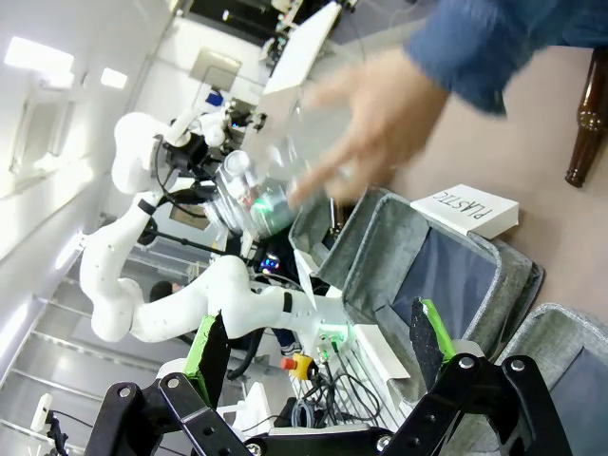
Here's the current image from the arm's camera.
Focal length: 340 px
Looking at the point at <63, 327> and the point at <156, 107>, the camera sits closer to the point at <63, 327>.
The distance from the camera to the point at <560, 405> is 274 mm.
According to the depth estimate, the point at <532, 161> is 413 mm from the camera.
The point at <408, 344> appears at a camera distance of 524 mm.
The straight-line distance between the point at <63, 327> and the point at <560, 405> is 4668 mm.
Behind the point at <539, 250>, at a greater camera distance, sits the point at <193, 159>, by 265 mm.
